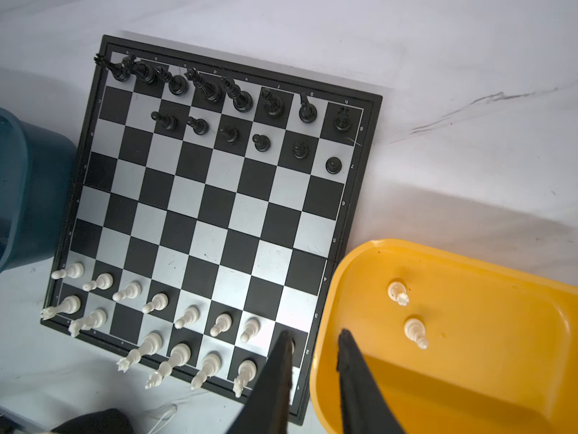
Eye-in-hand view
**If the left and right halves of the photo were swapped, would the white pawn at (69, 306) end up in the left half?
[a] no [b] yes**
[a]

**Should someone push the white pawn leftward, as the camera sees it, to bring it within the gripper's reach?
[a] no [b] yes**
[a]

